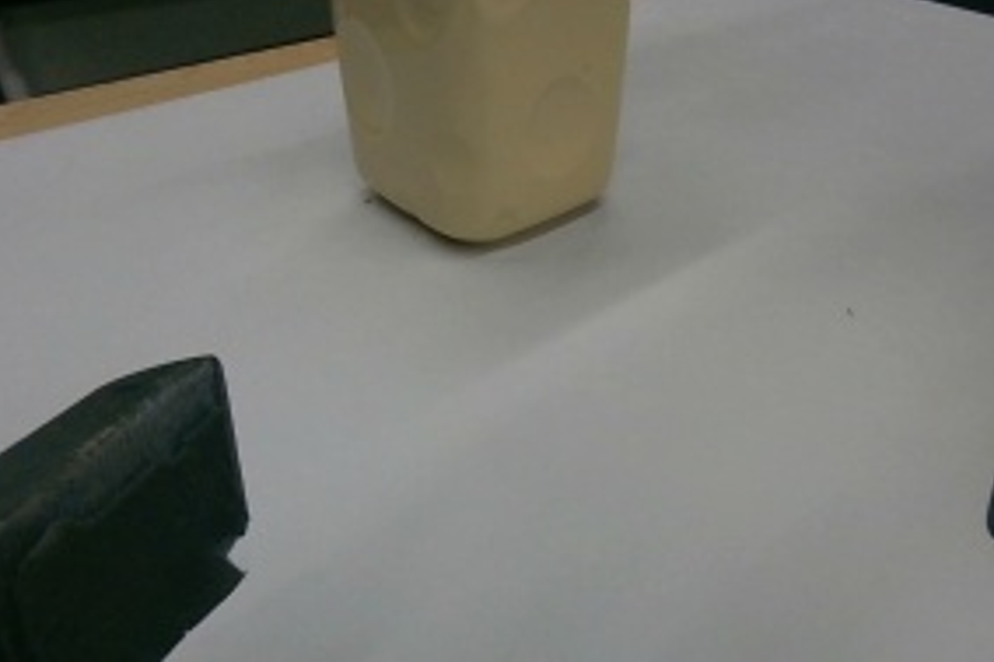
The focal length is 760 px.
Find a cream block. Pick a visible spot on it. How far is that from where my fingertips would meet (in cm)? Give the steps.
Where the fingertips would meet: at (597, 380), depth ≈ 10.8 cm
Cream block: at (484, 71), depth ≈ 22.9 cm
Ahead = object depth - fingertip depth = 22.9 - 10.8 = 12.1 cm
Right of the fingertips ≈ -2.9 cm
Down from the fingertips ≈ -9.9 cm
Distance = sqrt(ahead^2 + right^2 + down^2) = sqrt(12.1^2 + (-2.9)^2 + (-9.9)^2) = 15.9 cm
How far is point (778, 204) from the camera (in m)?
0.320
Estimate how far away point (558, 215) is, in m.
0.289
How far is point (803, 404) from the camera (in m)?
0.227
